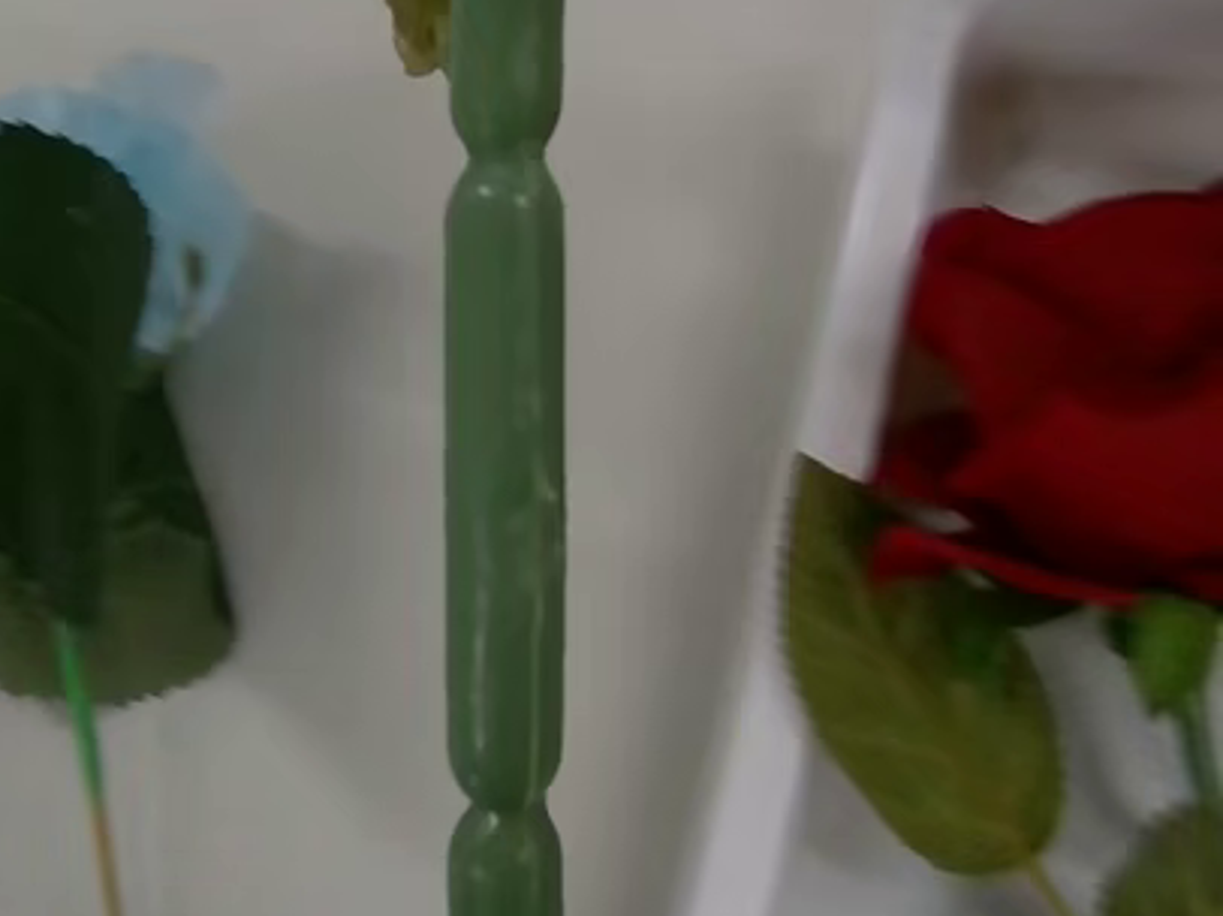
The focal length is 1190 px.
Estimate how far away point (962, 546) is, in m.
0.189
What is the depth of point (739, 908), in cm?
19.6
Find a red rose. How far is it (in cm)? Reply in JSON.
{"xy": [1085, 420], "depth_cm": 17.0}
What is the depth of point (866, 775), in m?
0.198
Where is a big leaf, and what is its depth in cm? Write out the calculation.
Position in the image: (959, 766)
Opposite edges: (790, 533), (1043, 843)
Apparent span = √((1043 − 790)² + (843 − 533)²) = 400 px
True span ≈ 6.5 cm
Depth = focal length × true span ÷ apparent span = 1190 × 6.5 ÷ 400 = 19.3 cm
